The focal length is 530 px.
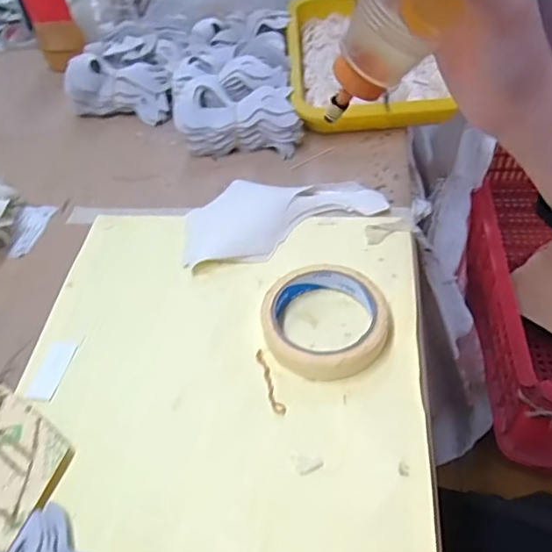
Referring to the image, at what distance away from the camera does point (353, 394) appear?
0.38 meters

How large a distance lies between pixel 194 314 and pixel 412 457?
0.20 metres

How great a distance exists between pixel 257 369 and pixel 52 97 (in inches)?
19.45

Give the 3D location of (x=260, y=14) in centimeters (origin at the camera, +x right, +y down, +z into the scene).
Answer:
(-2.0, -33.0, 67.1)

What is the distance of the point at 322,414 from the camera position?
0.38 meters

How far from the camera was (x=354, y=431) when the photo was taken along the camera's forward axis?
368mm

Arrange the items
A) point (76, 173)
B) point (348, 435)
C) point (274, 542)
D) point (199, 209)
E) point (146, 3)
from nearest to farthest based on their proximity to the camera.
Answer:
point (274, 542) < point (348, 435) < point (199, 209) < point (76, 173) < point (146, 3)

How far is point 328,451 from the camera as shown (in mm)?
362

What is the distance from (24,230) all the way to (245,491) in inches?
13.74

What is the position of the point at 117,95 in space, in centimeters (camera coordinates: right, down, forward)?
(-18.9, -21.4, 62.7)

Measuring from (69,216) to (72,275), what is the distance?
87 mm

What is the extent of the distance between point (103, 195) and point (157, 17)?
1.001ft

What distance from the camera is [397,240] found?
1.569ft

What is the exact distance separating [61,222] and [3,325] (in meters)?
0.13

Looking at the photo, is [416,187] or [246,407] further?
[416,187]

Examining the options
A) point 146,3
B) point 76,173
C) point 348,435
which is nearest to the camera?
point 348,435

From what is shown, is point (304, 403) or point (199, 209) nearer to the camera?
point (304, 403)

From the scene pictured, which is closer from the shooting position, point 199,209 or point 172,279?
point 172,279

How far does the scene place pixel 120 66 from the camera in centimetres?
64.3

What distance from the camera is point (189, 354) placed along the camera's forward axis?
41.9 cm

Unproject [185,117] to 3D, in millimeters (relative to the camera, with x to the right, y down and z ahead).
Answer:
(-95, -166, 554)

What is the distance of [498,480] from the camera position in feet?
3.14

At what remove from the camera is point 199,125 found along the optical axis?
55.8 centimetres
